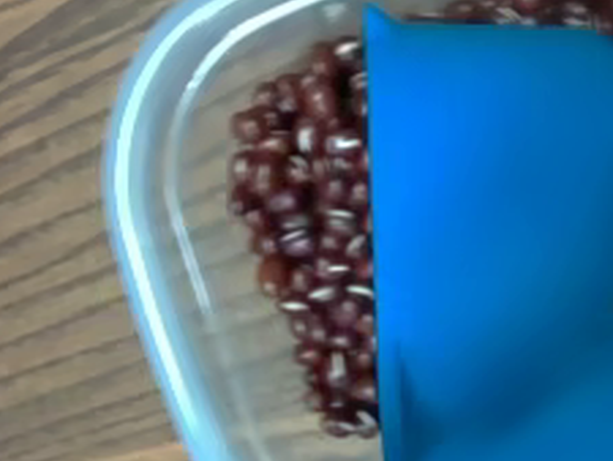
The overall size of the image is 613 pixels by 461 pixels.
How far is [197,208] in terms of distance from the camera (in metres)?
0.171

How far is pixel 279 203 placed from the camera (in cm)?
17.7

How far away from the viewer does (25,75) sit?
246mm

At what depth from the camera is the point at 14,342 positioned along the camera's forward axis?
259 mm

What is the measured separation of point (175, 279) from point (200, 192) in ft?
0.060

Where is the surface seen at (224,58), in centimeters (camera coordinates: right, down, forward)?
(-1.3, -2.9, 15.8)

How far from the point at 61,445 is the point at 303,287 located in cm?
11.7

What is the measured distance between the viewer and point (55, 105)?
244 mm

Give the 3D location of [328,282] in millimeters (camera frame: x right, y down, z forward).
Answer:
(5, 11, 178)

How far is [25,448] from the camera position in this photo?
0.864 feet

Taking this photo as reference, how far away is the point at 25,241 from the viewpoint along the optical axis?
25.3 cm

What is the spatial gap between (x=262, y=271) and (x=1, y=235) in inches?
4.15

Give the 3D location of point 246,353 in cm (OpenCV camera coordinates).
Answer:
(-1.3, 2.7, 19.9)

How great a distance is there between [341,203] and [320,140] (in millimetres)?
13

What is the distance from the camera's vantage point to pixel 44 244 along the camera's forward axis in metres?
0.251

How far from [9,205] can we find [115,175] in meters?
0.105

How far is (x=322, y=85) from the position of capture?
173 mm
